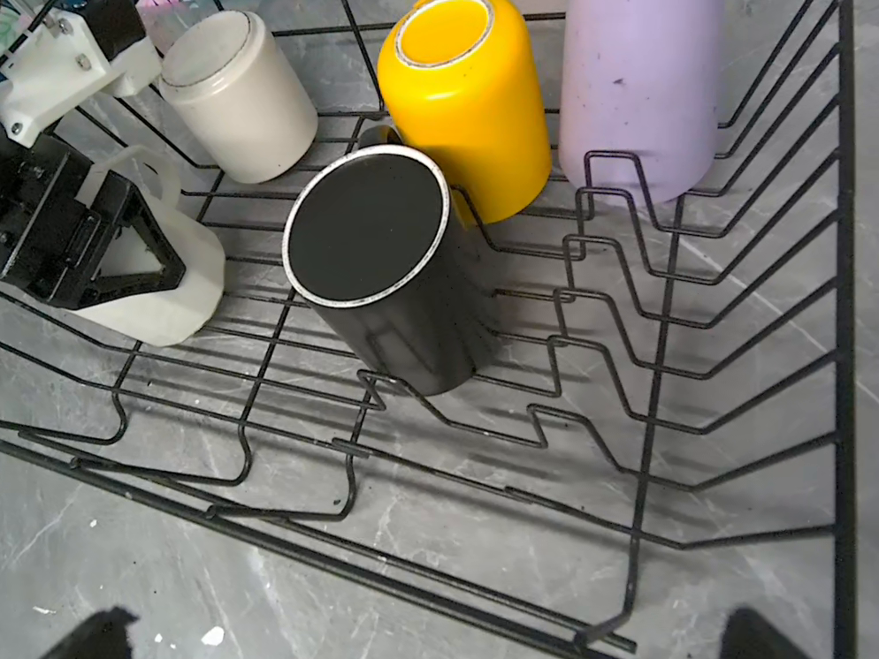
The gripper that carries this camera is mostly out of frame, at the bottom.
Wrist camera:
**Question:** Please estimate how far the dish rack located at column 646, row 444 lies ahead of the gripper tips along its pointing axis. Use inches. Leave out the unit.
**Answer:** 6.6

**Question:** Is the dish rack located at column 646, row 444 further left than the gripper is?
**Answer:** no

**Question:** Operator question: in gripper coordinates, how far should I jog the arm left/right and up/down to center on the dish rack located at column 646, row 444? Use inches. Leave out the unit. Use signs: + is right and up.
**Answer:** 4.5, -4.1

